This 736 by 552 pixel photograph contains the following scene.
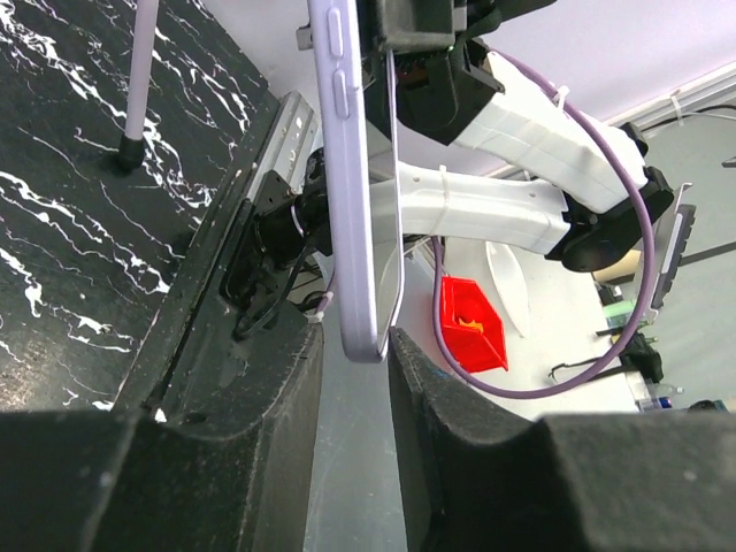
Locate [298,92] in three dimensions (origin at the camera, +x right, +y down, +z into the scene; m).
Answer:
(-0.091, -0.280, 0.671)

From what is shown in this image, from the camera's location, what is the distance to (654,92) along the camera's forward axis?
2.042 ft

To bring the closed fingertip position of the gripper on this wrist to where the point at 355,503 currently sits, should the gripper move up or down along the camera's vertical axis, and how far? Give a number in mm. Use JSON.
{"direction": "down", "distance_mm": 219}

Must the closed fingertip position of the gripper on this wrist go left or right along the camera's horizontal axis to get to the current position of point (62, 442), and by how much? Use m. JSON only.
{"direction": "left", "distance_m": 0.020}

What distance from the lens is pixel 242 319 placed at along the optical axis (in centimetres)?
42.9

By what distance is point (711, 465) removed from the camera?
3.2cm

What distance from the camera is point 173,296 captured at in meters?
0.375

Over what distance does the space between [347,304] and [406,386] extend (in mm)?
44

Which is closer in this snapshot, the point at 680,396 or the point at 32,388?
the point at 32,388

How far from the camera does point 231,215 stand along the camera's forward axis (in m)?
0.468

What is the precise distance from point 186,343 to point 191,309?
0.031 m

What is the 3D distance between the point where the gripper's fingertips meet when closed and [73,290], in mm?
250

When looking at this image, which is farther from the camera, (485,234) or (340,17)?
(485,234)

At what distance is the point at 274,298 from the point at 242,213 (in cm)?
9.9

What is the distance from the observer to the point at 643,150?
0.419 meters

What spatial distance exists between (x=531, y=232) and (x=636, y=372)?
6.817 ft

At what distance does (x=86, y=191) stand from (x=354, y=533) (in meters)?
0.403

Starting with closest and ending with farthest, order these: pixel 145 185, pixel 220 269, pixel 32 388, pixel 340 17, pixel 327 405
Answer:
pixel 340 17, pixel 32 388, pixel 145 185, pixel 220 269, pixel 327 405

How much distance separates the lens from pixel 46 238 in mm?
303

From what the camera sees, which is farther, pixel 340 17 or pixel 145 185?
pixel 145 185

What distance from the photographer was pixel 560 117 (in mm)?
352

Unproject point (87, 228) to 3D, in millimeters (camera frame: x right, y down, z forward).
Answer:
(-201, -38, 330)

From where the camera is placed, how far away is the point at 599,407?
81.59 inches

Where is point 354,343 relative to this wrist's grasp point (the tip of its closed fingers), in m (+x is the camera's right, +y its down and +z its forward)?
(0.000, 0.001, -0.011)

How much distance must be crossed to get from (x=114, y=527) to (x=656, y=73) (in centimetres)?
77.0

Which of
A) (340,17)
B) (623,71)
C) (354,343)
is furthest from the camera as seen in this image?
(623,71)

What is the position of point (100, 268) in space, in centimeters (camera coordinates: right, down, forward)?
(-19.0, -0.8, 32.8)
